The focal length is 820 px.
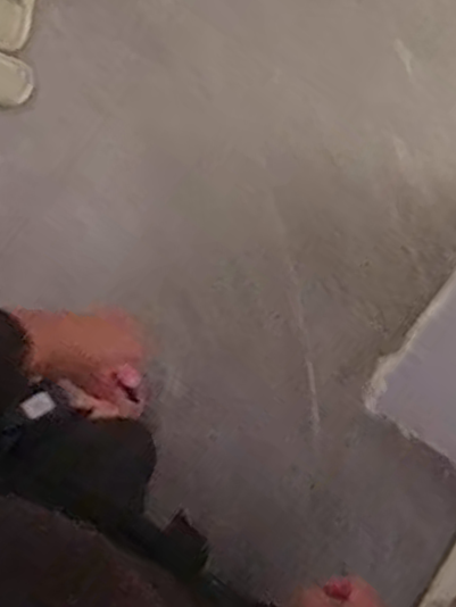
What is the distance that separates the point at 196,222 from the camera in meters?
1.640

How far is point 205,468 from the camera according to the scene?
1.422 m

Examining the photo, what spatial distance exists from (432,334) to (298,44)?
63.3 centimetres

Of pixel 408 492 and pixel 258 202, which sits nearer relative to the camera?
pixel 408 492

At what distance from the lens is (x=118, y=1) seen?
1567 mm

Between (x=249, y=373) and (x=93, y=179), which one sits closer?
(x=249, y=373)

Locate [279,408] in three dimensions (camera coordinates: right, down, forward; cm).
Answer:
(8.9, 18.0, 140.8)

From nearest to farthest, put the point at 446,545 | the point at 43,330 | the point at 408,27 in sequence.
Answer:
the point at 43,330
the point at 446,545
the point at 408,27

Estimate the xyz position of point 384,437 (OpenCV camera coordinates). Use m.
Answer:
(0.265, 0.225, 1.375)

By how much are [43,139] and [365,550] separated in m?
0.953

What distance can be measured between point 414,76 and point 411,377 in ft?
2.013

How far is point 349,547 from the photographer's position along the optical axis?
138.0cm

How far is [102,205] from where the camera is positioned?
1609mm

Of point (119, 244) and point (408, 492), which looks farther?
point (119, 244)

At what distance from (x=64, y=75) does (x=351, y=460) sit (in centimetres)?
88.8

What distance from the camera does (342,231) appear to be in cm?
163.7

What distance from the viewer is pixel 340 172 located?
162.5cm

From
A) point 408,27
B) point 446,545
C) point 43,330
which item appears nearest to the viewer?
point 43,330

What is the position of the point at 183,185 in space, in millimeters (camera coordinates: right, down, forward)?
(-86, -232, 1624)

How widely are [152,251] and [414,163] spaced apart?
0.548 meters

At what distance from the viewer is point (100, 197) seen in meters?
1.607

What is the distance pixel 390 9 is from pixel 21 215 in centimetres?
82.4

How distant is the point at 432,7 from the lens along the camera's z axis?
1.592m
